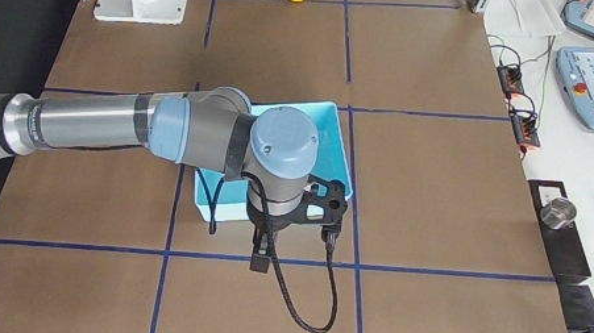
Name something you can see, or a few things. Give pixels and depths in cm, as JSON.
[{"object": "silver metal cylinder weight", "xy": [557, 213], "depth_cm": 108.6}, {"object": "white paper sheet", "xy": [535, 17], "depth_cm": 156.3}]
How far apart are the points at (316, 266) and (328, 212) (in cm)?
40.3
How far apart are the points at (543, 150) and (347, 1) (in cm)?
67.7
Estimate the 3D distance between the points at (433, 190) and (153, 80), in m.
0.750
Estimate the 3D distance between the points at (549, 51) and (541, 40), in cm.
5.3
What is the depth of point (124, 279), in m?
0.992
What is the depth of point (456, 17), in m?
1.429
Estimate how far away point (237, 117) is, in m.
0.559
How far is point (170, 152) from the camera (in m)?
0.560
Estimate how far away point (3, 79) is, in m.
1.266
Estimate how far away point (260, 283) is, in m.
0.984
